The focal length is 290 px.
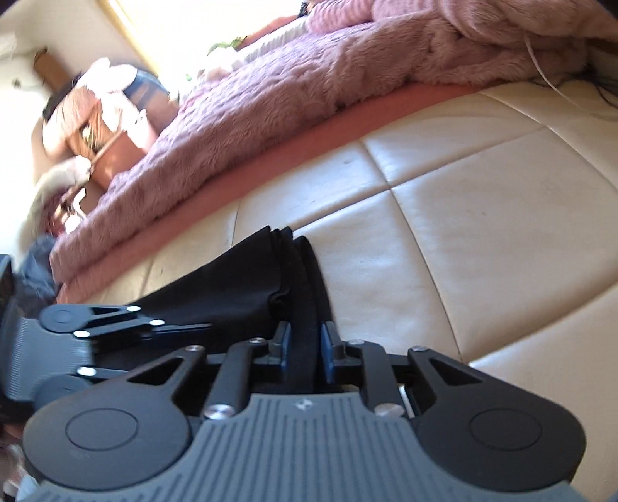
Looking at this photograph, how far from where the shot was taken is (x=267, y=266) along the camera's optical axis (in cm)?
22.1

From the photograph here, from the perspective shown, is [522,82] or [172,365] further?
[522,82]

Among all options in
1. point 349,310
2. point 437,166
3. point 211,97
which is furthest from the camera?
point 211,97

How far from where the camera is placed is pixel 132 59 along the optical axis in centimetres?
168.1

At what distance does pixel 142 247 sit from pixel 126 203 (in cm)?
11.3

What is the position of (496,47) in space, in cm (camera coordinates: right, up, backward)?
(26.4, 29.7, -25.2)

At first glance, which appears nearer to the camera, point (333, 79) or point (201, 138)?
point (333, 79)

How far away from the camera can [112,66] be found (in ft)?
5.345

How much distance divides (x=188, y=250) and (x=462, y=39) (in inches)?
20.10

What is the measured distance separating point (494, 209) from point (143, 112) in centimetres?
247.1

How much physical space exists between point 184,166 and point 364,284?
409mm

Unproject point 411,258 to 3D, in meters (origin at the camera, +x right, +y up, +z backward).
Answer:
(0.077, 0.002, -0.204)

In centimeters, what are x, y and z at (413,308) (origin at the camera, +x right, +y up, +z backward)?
(7.0, -3.1, -17.9)

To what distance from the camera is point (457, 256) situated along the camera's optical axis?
184 millimetres

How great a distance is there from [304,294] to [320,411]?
142mm

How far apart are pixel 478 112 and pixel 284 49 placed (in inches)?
63.59

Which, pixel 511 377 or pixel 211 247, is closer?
pixel 511 377

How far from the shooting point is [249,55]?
5.718 ft

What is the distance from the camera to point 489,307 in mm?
151

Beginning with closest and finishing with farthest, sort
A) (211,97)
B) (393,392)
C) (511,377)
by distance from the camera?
(393,392)
(511,377)
(211,97)

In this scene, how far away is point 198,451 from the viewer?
4.3 centimetres

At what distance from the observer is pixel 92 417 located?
45mm

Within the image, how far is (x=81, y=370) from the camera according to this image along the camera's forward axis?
0.417 feet
